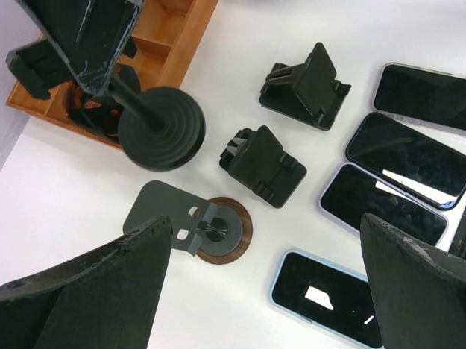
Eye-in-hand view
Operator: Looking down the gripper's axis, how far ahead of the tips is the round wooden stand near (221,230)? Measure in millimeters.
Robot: 148
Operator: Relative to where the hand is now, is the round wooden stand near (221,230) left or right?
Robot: left
